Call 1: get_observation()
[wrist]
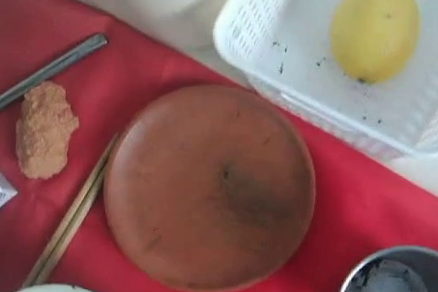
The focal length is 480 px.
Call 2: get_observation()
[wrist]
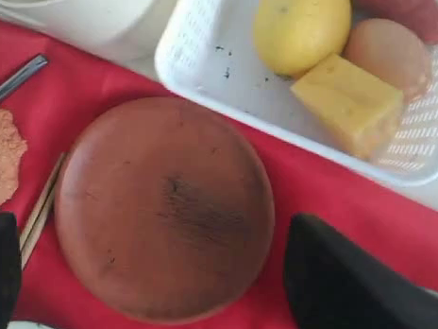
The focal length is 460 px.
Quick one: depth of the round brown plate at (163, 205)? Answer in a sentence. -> The depth is 12.5 inches.
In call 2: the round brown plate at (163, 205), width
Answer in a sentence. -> I'd put it at 5.9 inches.
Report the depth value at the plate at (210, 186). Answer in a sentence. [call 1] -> The depth is 13.4 inches.
